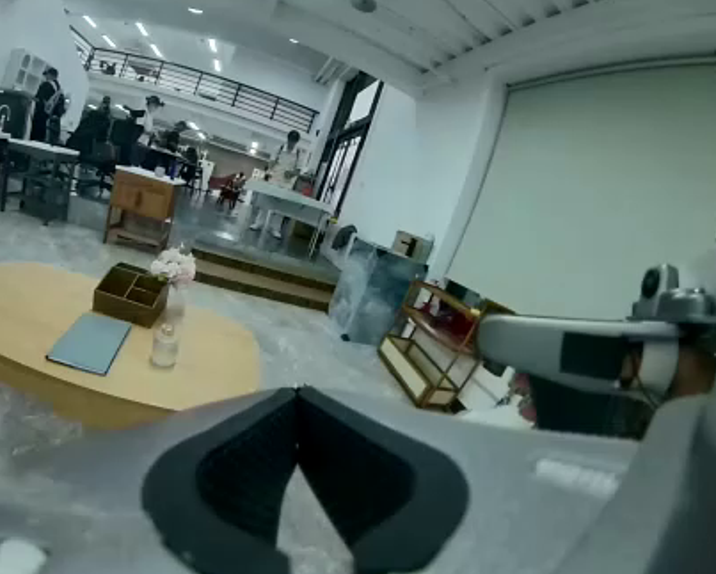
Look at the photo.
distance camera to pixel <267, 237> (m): 3.83
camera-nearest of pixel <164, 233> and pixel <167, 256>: pixel <167, 256>
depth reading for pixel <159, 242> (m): 2.22
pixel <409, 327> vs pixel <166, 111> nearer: pixel <409, 327>
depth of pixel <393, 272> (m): 2.29
